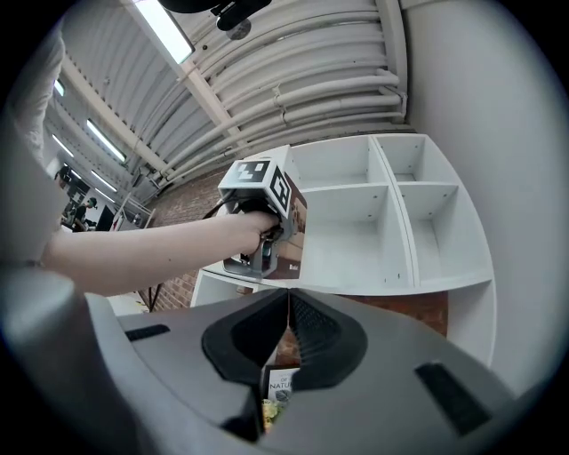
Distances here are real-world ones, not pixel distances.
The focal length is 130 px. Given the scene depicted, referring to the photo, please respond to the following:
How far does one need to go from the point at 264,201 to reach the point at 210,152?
1.747 meters

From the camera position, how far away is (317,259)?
57.0 cm

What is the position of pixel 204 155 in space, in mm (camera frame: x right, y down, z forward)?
(-1039, -890, 1440)

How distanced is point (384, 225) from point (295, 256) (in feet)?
1.148

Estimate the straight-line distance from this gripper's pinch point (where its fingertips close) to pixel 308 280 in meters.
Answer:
0.481

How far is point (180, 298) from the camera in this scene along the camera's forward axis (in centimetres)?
83.4

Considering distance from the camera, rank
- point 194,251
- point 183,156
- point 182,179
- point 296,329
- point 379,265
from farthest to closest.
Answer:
point 182,179, point 183,156, point 379,265, point 194,251, point 296,329

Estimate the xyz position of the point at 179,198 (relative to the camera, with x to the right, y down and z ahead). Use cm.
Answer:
(-172.4, -42.3, 179.6)

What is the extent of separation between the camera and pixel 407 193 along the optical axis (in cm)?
35.2

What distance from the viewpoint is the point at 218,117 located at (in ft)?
3.964

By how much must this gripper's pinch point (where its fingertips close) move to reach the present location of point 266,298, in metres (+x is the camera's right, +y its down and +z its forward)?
(-0.008, 0.001, -0.016)

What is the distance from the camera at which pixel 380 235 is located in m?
0.474

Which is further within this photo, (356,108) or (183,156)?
(183,156)

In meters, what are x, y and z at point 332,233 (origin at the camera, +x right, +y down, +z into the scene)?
(0.212, 0.038, 0.596)

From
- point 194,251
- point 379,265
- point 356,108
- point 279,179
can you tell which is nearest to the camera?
point 194,251

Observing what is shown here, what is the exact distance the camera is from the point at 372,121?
91.2cm

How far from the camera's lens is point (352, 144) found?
537 millimetres

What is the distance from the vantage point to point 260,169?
0.525 ft

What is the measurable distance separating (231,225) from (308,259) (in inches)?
18.98

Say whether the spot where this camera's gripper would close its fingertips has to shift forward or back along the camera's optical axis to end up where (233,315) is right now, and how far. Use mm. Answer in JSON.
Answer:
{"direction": "back", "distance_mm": 43}

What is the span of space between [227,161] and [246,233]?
5.989ft

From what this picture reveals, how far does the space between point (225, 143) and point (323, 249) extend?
148.8 cm

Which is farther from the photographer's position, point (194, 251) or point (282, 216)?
point (282, 216)

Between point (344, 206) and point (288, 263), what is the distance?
332mm

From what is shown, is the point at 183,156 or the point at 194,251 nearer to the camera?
the point at 194,251

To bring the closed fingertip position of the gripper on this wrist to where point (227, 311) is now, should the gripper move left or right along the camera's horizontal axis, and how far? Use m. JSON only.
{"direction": "left", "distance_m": 0.028}

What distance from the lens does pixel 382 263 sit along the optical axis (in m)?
0.436
